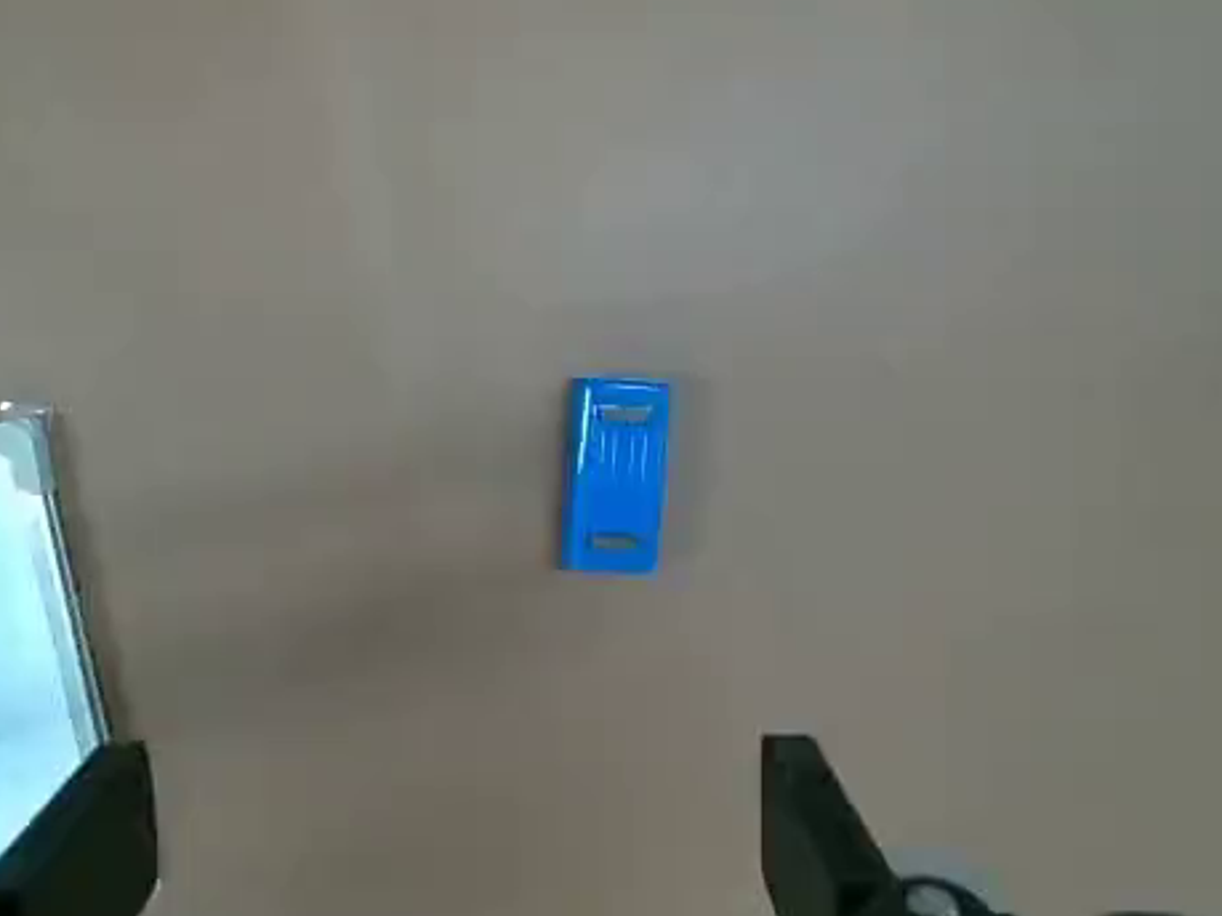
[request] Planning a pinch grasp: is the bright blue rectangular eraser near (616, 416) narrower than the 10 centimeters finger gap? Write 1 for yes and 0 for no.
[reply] 1
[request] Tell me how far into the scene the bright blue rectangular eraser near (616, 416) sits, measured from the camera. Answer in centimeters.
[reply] Approximately 56.3 centimeters.
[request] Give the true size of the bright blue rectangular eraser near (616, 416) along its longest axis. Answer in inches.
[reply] Approximately 4.2 inches.
